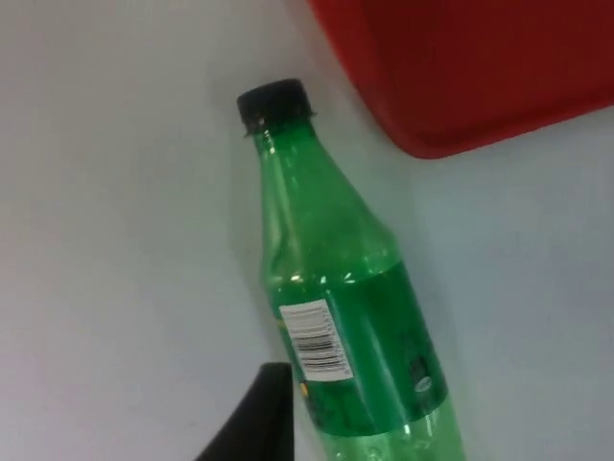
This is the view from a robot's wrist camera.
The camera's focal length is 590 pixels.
- The surface at (x=559, y=429) or the surface at (x=202, y=114): which one is nearer the camera?
a: the surface at (x=559, y=429)
b: the surface at (x=202, y=114)
- b: the surface at (x=202, y=114)
- The surface at (x=140, y=330) or the surface at (x=563, y=356): which one is nearer the camera?
a: the surface at (x=140, y=330)
b: the surface at (x=563, y=356)
- a: the surface at (x=140, y=330)
- what is distance of the red tray at (x=480, y=67) to the camera
a: 11.5 inches
b: 5.9 inches
- a: 11.5 inches
- what depth is the surface at (x=273, y=61) at
a: 23.1 inches
b: 5.1 inches
c: 2.4 inches
d: 10.9 inches
- d: 10.9 inches
- If you stretched a string from the red tray at (x=480, y=67) straight to the surface at (x=559, y=429), how long would it be?
a: 7.6 inches
b: 4.7 inches
- a: 7.6 inches
- From where this photo was taken, how far away is the surface at (x=143, y=438)?
a: 112.9 inches
b: 23.6 inches
c: 51.6 inches
d: 10.8 inches
- d: 10.8 inches
